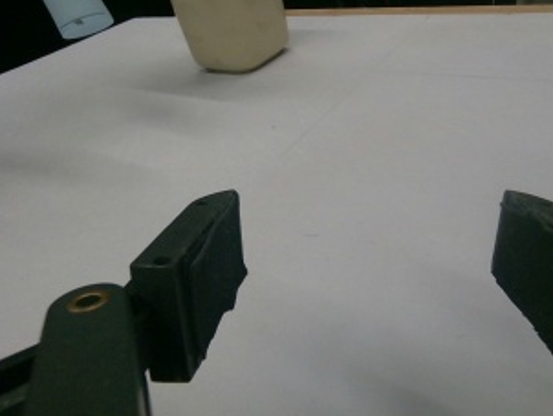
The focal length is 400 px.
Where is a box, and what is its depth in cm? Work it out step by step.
Position in the image: (227, 22)
Edges: (182, 30), (286, 30)
Span in the image = 286 - 182 = 104 px
Physical span ≈ 9.6 cm
Distance = focal length · physical span / span in the image = 400 · 9.6 / 104 = 36.9 cm
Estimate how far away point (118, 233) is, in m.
0.217
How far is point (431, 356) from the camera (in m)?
0.137
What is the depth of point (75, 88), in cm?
42.0
